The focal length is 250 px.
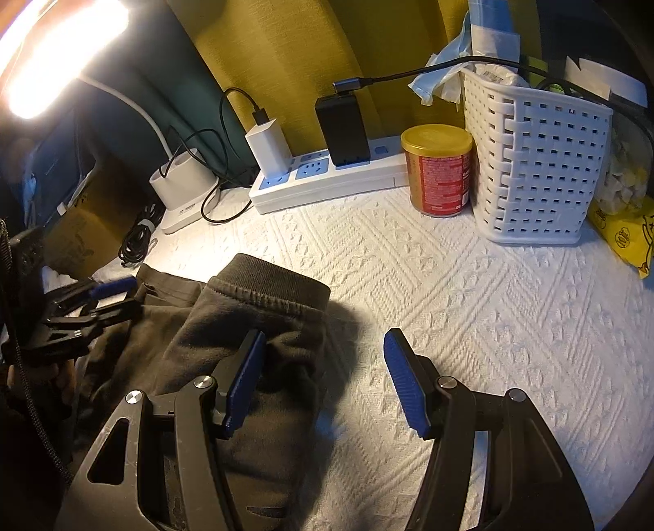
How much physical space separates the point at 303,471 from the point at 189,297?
16.0cm

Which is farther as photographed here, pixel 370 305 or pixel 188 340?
pixel 370 305

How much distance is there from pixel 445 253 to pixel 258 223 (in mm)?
185

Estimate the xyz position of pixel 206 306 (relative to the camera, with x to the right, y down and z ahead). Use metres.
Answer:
(-0.062, 0.021, 0.121)

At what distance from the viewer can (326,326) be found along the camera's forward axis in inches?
6.31

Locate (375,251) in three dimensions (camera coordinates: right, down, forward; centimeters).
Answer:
(3.9, -1.1, 18.8)

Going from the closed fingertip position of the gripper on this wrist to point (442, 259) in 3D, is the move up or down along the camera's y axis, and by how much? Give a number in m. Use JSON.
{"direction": "up", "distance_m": 0.041}

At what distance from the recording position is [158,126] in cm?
25.1

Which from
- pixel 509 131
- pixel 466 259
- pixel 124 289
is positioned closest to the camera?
pixel 509 131

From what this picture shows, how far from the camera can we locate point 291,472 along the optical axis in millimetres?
94

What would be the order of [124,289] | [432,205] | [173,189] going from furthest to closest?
[173,189]
[124,289]
[432,205]

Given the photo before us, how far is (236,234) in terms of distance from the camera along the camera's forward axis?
258mm

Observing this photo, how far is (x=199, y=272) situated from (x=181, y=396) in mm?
195

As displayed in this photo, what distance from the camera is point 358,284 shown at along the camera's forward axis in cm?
17.4

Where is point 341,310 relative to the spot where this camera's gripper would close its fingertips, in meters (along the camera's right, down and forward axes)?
(0.011, -0.007, 0.036)

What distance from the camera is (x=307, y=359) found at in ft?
0.41

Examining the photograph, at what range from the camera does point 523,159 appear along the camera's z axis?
101 millimetres

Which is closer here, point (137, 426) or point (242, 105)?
point (137, 426)

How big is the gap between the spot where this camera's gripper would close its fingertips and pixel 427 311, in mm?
65

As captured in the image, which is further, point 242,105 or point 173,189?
point 173,189

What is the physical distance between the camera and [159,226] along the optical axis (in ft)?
1.12

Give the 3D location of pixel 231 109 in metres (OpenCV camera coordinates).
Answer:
(-0.111, -0.188, 0.245)

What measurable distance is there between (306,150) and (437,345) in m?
0.25

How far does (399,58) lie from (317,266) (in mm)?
213

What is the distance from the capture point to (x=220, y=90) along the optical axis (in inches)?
8.83

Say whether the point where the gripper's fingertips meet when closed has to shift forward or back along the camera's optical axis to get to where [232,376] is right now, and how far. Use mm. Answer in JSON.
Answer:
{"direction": "back", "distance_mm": 50}

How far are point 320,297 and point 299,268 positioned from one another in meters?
0.06
